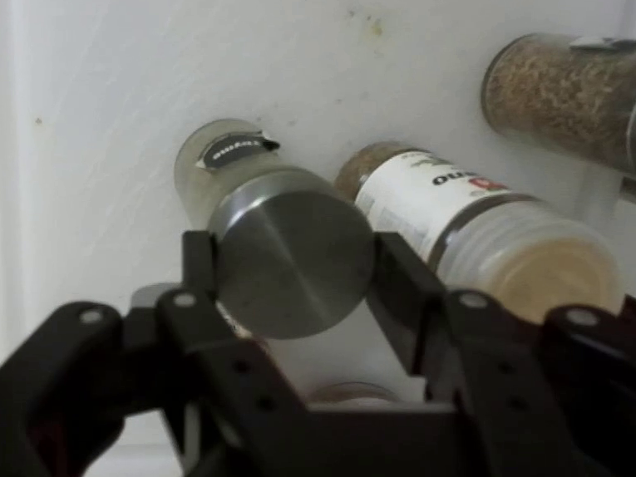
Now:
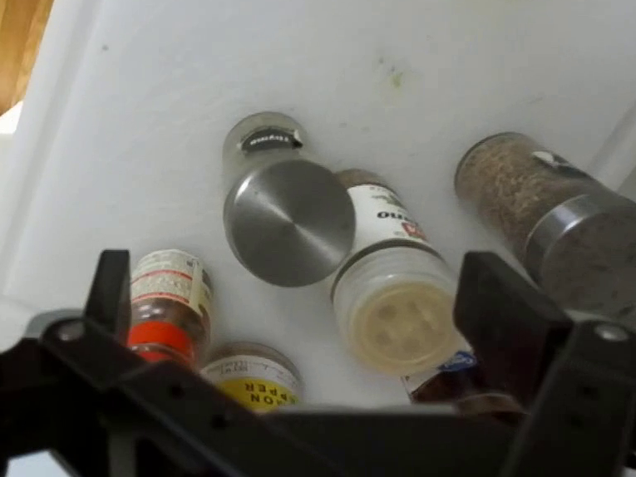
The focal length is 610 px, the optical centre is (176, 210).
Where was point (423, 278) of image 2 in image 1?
[544, 235]
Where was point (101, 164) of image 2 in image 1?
[86, 255]
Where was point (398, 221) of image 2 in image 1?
[463, 180]
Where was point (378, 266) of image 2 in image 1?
[478, 246]
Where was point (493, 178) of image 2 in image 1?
[535, 90]
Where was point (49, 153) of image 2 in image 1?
[21, 266]
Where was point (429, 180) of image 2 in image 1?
[455, 124]
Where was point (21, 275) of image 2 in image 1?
hidden
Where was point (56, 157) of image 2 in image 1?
[31, 267]
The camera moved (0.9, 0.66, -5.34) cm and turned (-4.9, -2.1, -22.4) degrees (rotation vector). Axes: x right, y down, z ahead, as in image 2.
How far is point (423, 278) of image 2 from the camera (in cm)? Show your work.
Match in image 1: (544, 235)
Lens distortion: small
Corrected for the turn = (544, 235) rotated by (4.9, 2.1, 22.4) degrees = (543, 329)
Shift in x = 543 - 423 = 120 px
Pixels from centre = 543 - 176 = 367 px
Depth = (focal length × move right - pixels from centre × move ahead) / shift = (610 × 0.9 - 367 × (-5.34)) / 120 = (549 - (-1959.78)) / 120 = 2508.78 / 120 = 20.9 cm
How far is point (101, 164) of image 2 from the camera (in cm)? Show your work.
Match in image 1: (86, 255)
Lens distortion: small
Corrected for the turn = (86, 255) rotated by (4.9, 2.1, 22.4) degrees = (108, 171)
Shift in x = 108 - 101 = 7 px, too small to triangulate
Estimated depth ≈ 30.8 cm
